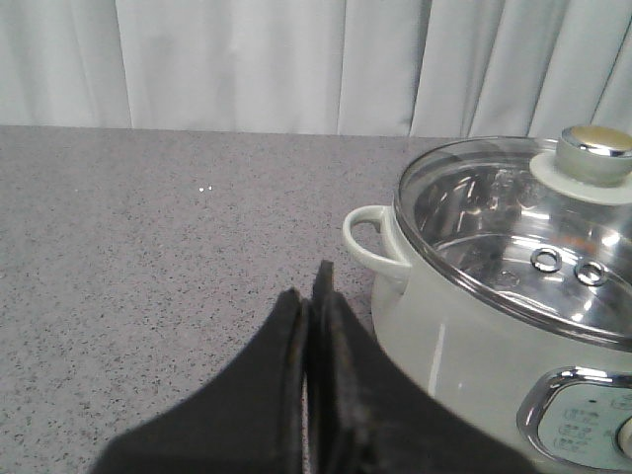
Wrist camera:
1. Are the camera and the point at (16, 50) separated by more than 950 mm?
nope
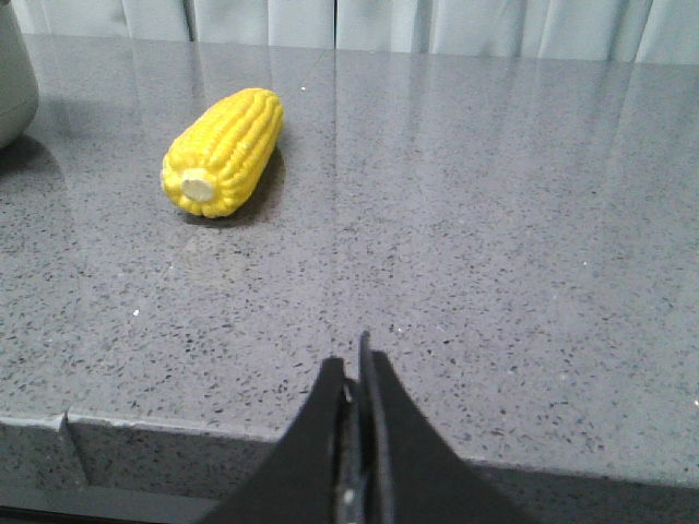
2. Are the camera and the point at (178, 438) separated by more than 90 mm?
yep
